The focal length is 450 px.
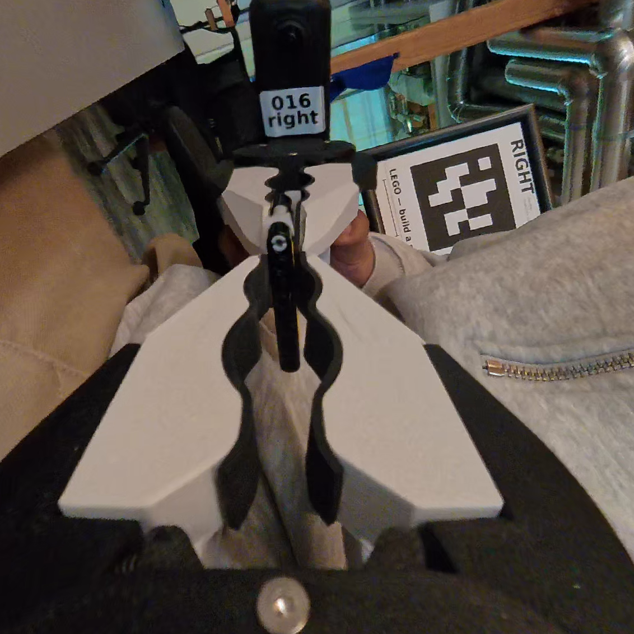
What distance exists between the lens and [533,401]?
7.76 inches

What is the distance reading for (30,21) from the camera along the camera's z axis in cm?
14.6

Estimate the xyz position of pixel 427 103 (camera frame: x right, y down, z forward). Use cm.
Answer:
(119.7, -236.8, 494.8)

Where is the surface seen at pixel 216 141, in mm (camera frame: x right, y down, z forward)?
(-519, -900, 2229)

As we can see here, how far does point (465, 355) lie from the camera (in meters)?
0.216

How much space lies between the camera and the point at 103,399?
0.080 m

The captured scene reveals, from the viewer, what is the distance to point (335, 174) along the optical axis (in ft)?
0.721

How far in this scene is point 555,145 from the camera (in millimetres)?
3249

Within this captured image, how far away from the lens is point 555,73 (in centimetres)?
264.4

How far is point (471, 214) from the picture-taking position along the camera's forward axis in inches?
31.19

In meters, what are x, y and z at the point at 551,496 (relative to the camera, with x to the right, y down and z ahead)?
(0.034, 0.026, 0.070)

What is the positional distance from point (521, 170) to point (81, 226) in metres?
0.759

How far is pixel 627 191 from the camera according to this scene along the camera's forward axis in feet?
0.929
